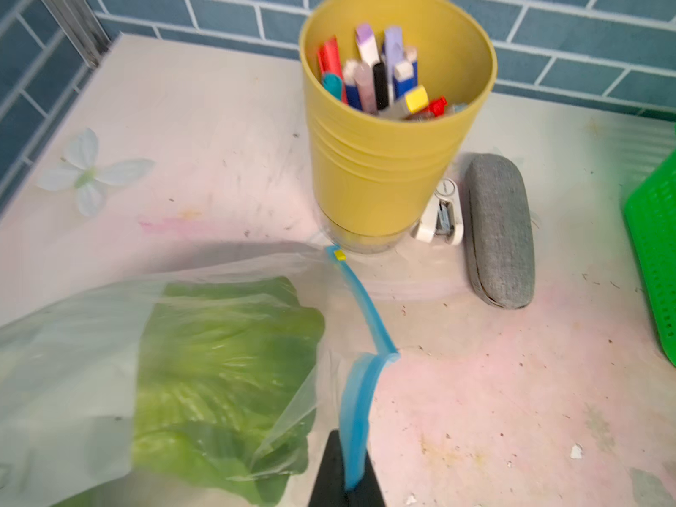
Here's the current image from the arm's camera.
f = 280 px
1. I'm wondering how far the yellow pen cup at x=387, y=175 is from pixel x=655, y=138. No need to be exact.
Around 45 cm.
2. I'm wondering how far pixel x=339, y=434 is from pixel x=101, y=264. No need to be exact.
Around 31 cm.
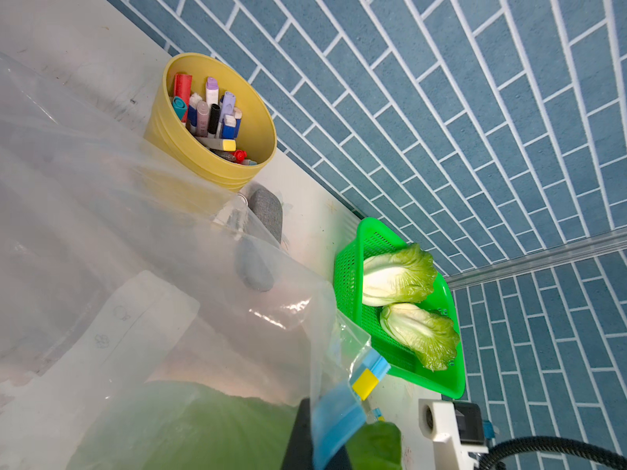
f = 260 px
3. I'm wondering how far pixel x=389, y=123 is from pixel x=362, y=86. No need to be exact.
Around 8 cm.
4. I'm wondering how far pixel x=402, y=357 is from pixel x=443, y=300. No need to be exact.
Around 17 cm.
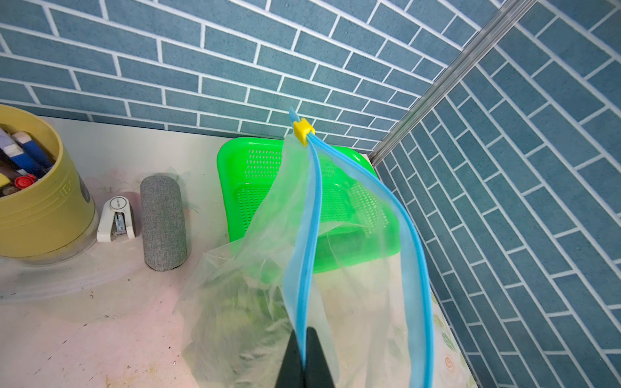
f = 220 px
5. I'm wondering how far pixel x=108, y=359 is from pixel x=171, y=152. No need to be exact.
Around 34 cm.
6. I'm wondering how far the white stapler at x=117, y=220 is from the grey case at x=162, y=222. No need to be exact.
Around 6 cm.
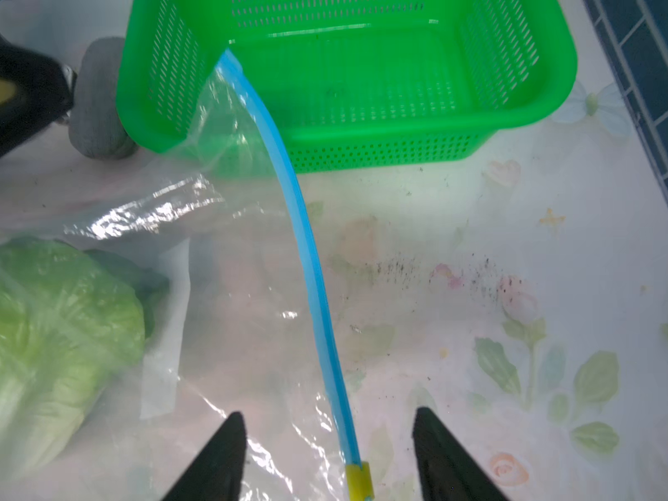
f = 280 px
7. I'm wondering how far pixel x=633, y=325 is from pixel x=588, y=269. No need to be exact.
Around 6 cm.
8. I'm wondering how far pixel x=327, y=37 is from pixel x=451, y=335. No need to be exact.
Around 37 cm.
